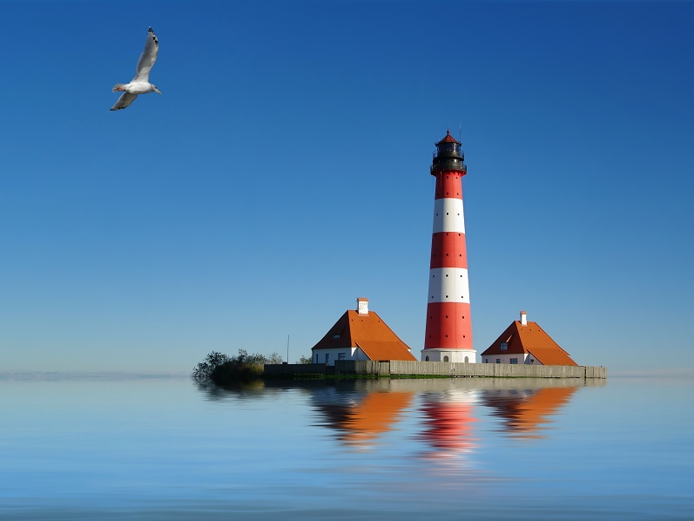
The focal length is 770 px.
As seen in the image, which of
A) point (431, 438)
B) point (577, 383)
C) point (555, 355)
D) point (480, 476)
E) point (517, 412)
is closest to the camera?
point (480, 476)

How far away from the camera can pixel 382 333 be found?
217 ft

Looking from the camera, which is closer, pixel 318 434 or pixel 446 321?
pixel 318 434

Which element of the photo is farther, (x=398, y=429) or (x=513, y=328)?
(x=513, y=328)

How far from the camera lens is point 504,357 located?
7234cm

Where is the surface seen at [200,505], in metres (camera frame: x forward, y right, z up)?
(9.58, -1.80, -3.03)

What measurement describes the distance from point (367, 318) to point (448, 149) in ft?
52.3

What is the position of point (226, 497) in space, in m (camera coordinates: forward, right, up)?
(10.13, -1.57, -3.09)

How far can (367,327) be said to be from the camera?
215ft

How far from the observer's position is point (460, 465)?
12.5 m

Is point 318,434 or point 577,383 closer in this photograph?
point 318,434

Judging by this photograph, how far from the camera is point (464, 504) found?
942 centimetres

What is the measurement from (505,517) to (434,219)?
2149 inches

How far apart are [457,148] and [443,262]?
403 inches

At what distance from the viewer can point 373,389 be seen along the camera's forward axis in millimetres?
39858

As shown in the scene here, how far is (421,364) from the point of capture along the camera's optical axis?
195 feet

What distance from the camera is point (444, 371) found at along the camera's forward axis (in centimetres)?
6039

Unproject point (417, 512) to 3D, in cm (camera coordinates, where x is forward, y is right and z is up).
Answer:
(899, 82, -293)

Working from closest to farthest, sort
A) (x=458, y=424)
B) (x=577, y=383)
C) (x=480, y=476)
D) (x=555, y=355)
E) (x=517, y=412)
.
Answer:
1. (x=480, y=476)
2. (x=458, y=424)
3. (x=517, y=412)
4. (x=577, y=383)
5. (x=555, y=355)

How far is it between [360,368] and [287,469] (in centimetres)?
4667

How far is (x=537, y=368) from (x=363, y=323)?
15755 mm

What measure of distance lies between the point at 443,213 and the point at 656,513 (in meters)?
53.6

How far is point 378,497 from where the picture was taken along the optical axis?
9.88 m
